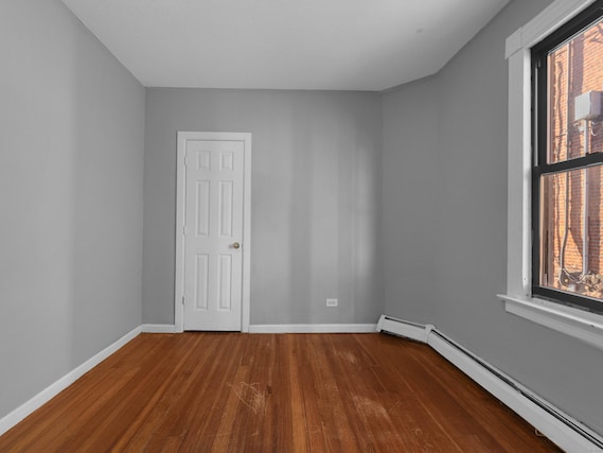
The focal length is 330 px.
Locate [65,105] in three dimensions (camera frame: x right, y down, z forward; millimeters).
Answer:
(-1739, -888, 2363)

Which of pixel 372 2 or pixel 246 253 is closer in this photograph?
pixel 372 2

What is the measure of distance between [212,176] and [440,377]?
9.70ft

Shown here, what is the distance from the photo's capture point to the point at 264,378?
2.56 metres

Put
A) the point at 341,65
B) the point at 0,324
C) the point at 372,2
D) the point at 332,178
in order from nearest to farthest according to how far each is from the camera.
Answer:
the point at 0,324, the point at 372,2, the point at 341,65, the point at 332,178

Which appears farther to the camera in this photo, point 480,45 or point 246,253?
point 246,253

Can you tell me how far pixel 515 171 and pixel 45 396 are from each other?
3485mm

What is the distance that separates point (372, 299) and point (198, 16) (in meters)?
3.21

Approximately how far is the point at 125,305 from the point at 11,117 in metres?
2.03

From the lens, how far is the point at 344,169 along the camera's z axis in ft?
12.6

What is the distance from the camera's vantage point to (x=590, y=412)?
1.73m

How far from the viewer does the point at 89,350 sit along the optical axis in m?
2.65

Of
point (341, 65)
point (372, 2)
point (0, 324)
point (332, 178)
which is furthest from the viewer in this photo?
point (332, 178)

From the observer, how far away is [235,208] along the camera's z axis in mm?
3768

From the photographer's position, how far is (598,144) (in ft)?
6.03

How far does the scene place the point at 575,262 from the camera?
198 cm

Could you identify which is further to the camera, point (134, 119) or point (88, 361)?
point (134, 119)

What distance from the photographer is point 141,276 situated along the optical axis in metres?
3.67

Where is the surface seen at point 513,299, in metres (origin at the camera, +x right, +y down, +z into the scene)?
(1.40, 0.49, 2.26)

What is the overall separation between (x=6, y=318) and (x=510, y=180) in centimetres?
330

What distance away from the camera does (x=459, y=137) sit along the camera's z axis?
3.06 metres

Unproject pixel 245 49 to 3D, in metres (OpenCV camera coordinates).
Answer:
(-0.50, -1.57, 2.93)

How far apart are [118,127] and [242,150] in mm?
1268
